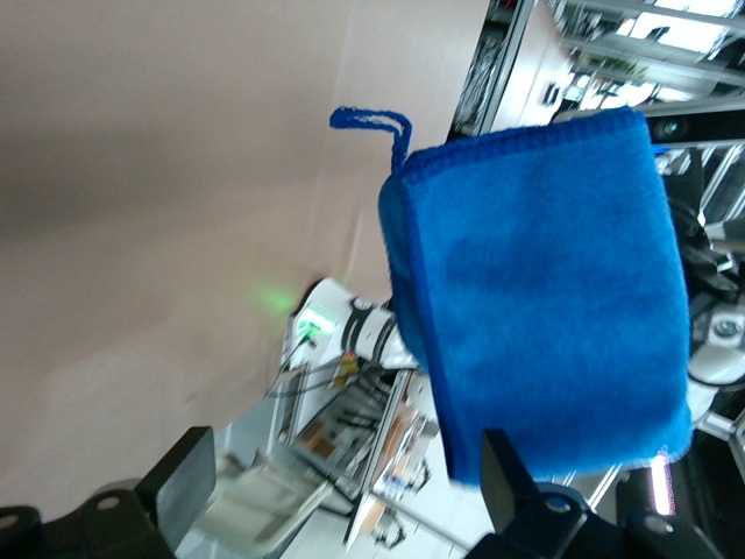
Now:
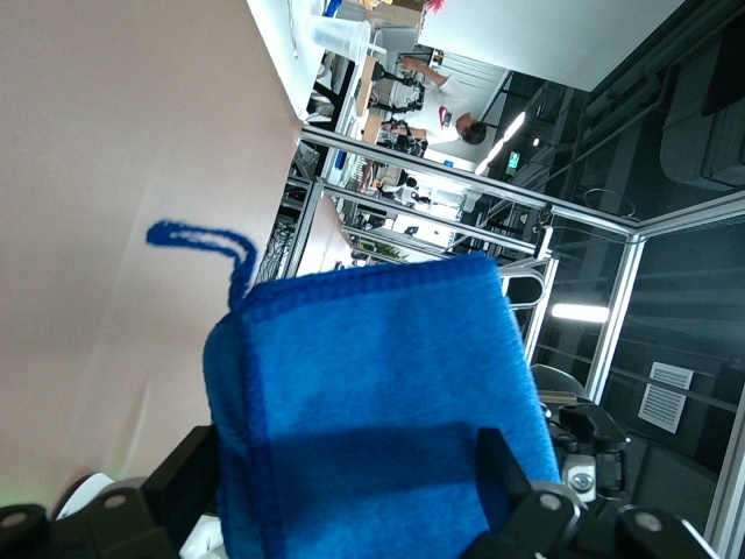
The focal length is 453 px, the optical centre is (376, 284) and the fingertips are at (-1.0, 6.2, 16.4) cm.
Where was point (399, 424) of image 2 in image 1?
[532, 265]
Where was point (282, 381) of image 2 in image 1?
[434, 229]
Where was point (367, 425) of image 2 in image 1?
[504, 265]
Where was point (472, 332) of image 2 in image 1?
[605, 186]
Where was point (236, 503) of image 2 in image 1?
[406, 312]
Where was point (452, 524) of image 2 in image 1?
[574, 347]
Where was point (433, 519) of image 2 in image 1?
[557, 341]
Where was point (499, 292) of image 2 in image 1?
[641, 147]
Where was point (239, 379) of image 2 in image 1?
[403, 225]
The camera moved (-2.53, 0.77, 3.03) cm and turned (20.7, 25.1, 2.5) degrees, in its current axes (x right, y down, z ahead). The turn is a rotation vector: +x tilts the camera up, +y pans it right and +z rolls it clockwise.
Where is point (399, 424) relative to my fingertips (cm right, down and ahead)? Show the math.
Same point in image 1: (532, 265)
Lens distortion: small
Without the rotation = (532, 265) rotated by (-20.7, -25.1, -2.5) degrees = (331, 431)
Parallax in x = 331 − 399 = -68 px
Pixels from centre = 331 − 376 = -45 px
Depth = (focal length × move right − pixels from centre × move ahead) / parallax = (453 × (-2.53) − (-45) × 3.03) / (-68) = (-1146.09 − (-136.35)) / (-68) = -1009.74 / (-68) = 14.8 cm
Right of the camera = (x − centre x) × depth / focal length = (399 − 376) × 14.8 / 453 = 0.8 cm
Down from the camera = (y − centre y) × depth / focal length = (424 − 284) × 14.8 / 453 = 4.6 cm
Offset = (right, down, depth) − fingertips = (0.8, 4.6, 14.8) − (-1.0, 6.2, 16.4) = (1.8, -1.6, -1.6) cm
Between the fingers? maybe
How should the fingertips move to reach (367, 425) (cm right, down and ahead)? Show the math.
Same point in image 1: (504, 265)
Lens distortion: small
Without the rotation = (504, 265) rotated by (-20.7, -25.1, -2.5) degrees = (304, 433)
Parallax in x = 304 − 367 = -63 px
Pixels from centre = 304 − 376 = -72 px
Depth = (focal length × move right − pixels from centre × move ahead) / parallax = (453 × (-2.53) − (-72) × 3.03) / (-63) = (-1146.09 − (-218.16)) / (-63) = -927.93 / (-63) = 14.7 cm
Right of the camera = (x − centre x) × depth / focal length = (367 − 376) × 14.7 / 453 = -0.3 cm
Down from the camera = (y − centre y) × depth / focal length = (425 − 284) × 14.7 / 453 = 4.6 cm
Offset = (right, down, depth) − fingertips = (-0.3, 4.6, 14.7) − (-1.0, 6.2, 16.4) = (0.7, -1.6, -1.7) cm
Between the fingers? maybe
